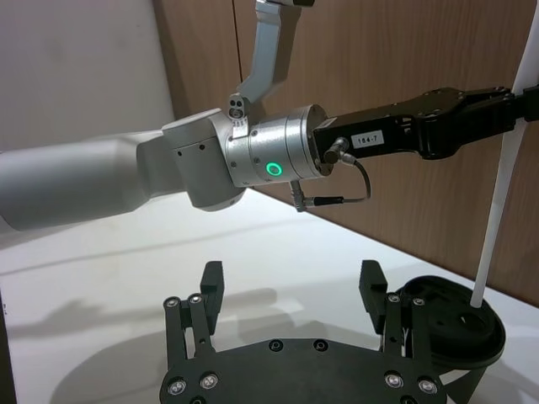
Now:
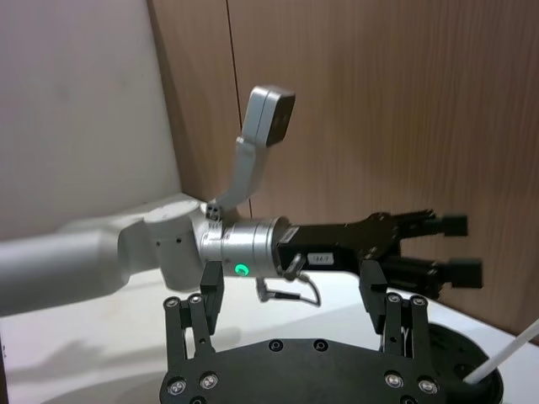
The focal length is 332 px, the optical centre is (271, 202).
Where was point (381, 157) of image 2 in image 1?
hidden
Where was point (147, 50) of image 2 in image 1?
[146, 11]
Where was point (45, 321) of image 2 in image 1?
[44, 281]
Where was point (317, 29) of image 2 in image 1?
out of view
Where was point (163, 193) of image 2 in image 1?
hidden
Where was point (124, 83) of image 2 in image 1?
[122, 46]
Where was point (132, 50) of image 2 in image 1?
[130, 10]
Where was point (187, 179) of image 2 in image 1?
hidden
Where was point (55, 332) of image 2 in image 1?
[54, 292]
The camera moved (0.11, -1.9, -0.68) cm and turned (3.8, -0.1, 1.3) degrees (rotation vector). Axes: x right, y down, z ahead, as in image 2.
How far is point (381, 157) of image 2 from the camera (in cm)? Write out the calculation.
Match in image 1: hidden, so can't triangulate
Estimated depth ≈ 48.5 cm
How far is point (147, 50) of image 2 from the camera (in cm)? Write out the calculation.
Match in image 1: (146, 11)
Lens distortion: small
Without the rotation = (146, 11) rotated by (-3.8, 0.1, -1.3) degrees = (147, 42)
Parallax in y = 42 − 50 = -8 px, too small to triangulate
Estimated depth ≈ 85.6 cm
